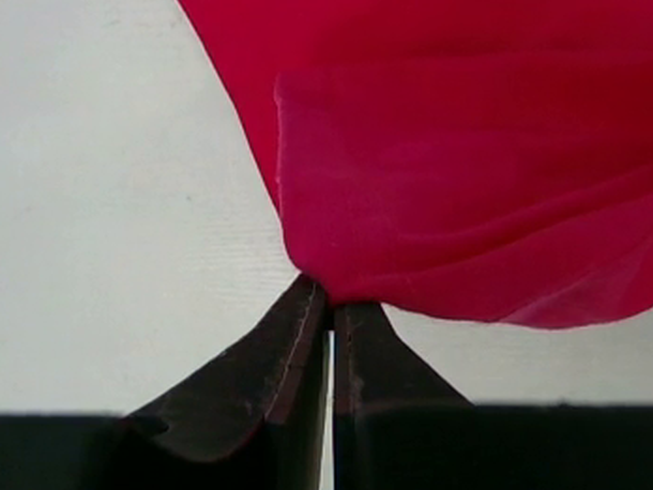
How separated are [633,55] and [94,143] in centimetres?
24.3

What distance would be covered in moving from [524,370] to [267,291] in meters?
0.126

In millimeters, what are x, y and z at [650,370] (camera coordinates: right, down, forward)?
(145, 56, 324)

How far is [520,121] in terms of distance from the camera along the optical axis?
10.83 inches

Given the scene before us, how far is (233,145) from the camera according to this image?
1.108ft

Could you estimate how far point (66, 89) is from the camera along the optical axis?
0.348m

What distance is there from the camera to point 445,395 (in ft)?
0.282

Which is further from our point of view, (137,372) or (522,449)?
(137,372)

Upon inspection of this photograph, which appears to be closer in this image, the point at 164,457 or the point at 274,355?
the point at 164,457

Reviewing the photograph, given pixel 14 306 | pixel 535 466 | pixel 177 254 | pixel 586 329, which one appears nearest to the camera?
pixel 535 466

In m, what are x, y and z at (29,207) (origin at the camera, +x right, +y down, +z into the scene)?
(-0.148, -0.019, 0.371)

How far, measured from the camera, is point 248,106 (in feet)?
1.071

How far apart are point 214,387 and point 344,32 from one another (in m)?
0.239

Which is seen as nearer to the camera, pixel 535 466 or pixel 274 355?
pixel 535 466

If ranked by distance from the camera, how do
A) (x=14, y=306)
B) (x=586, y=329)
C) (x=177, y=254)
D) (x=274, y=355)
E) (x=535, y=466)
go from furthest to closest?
(x=14, y=306), (x=177, y=254), (x=586, y=329), (x=274, y=355), (x=535, y=466)

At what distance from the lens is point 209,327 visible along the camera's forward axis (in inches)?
14.48

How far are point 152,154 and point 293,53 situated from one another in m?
0.086

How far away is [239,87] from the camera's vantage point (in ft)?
1.067

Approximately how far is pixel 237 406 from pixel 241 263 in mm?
273

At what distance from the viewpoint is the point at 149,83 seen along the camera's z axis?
33.8 cm

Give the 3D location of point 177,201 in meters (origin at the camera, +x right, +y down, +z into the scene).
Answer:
(-0.070, -0.021, 0.352)

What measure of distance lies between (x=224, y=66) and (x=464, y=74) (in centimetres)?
10.8

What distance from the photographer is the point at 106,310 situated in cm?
37.8
